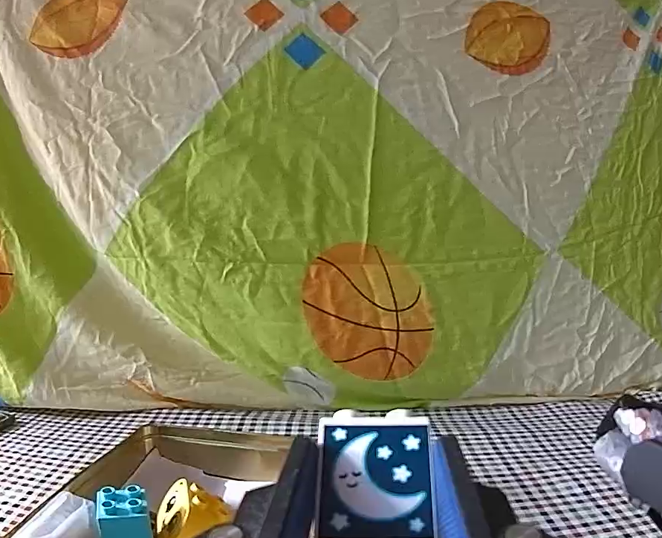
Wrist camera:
Looking at the moon block near (374, 488) and the checked tablecloth near (542, 465), the one further back is the checked tablecloth.
Looking at pixel (469, 507) and pixel (442, 96), the one further back is pixel (442, 96).
The actual distance between the moon block near (374, 488) and the checked tablecloth near (542, 465) is close to 36.5cm.
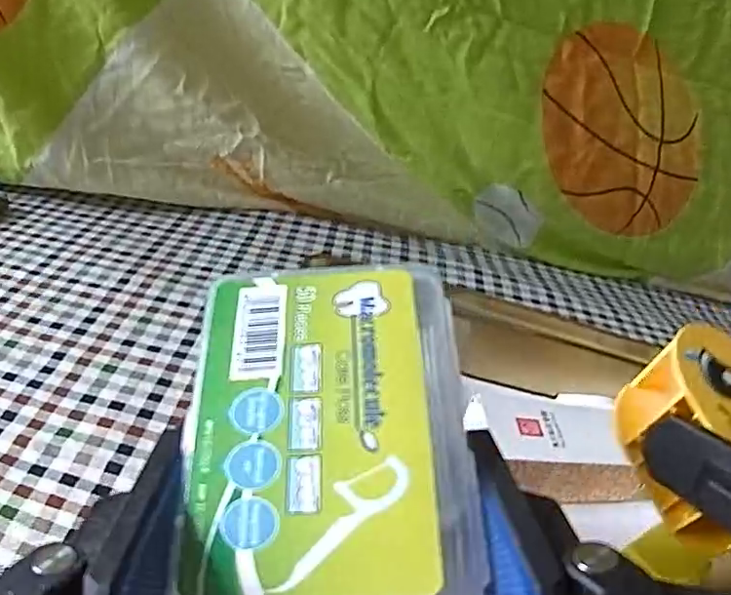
Looking at the floss-pick box near (327, 446) and pixel (543, 146), the one further back is pixel (543, 146).
Looking at pixel (264, 419) and pixel (104, 170), the one further back is pixel (104, 170).
The actual distance between pixel (403, 171) and the floss-pick box near (327, 446) is close to 36.2cm.
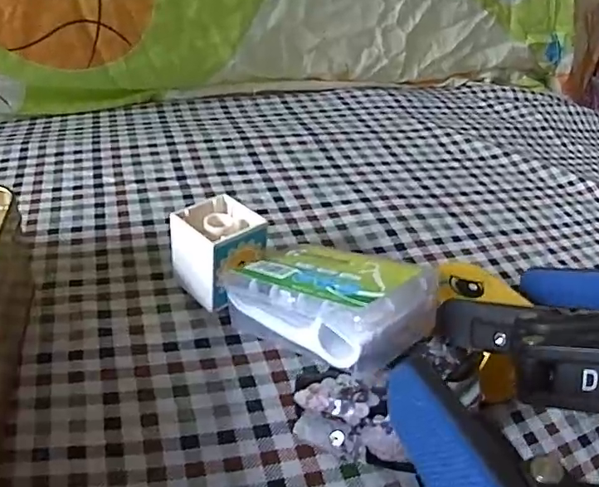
Looking at pixel (31, 350) and pixel (284, 29), the one further back is pixel (284, 29).
Looking at pixel (313, 197) and pixel (82, 279), the one further back is pixel (313, 197).
The actual distance between pixel (313, 197) and pixel (520, 148) is close to 23.4cm.
